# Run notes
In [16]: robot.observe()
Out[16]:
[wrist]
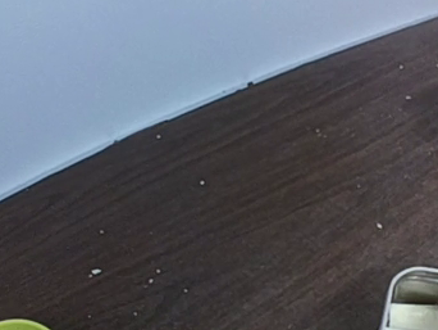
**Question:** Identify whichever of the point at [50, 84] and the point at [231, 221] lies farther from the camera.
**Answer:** I think the point at [50, 84].

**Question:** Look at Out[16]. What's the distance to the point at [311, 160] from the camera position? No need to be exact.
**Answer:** Around 17 inches.

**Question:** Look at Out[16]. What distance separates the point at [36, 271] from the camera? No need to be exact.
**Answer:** Looks like 15 inches.

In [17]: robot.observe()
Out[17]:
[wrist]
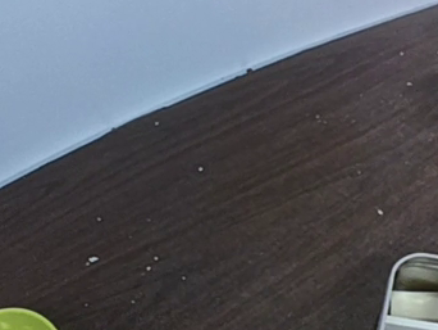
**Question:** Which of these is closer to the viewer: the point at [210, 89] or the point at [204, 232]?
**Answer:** The point at [204, 232], I think.

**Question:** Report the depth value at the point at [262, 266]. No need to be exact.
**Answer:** The point at [262, 266] sits about 13 inches away.

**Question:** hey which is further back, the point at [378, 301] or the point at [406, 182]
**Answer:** My answer is the point at [406, 182].

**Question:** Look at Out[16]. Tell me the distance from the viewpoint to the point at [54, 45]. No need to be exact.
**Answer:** The camera is 18 inches from the point at [54, 45].

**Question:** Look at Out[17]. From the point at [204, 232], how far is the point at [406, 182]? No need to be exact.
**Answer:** It's about 7 inches.

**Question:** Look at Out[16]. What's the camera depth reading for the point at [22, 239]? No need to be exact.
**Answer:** Maybe 16 inches.

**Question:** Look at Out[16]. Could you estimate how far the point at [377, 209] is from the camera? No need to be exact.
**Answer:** It's 14 inches away.

